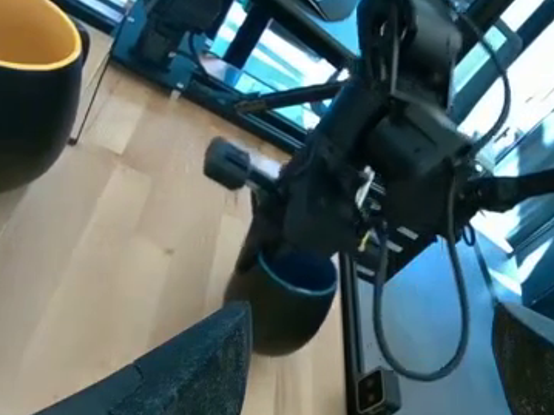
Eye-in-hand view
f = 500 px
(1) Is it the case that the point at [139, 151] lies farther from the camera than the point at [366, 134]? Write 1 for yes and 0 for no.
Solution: 1
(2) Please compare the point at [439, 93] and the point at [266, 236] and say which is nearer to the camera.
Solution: point at [439, 93]
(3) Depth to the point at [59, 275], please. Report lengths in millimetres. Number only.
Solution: 495
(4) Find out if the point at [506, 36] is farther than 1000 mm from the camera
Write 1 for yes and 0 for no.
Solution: 1
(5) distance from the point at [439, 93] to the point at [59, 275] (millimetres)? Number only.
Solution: 385
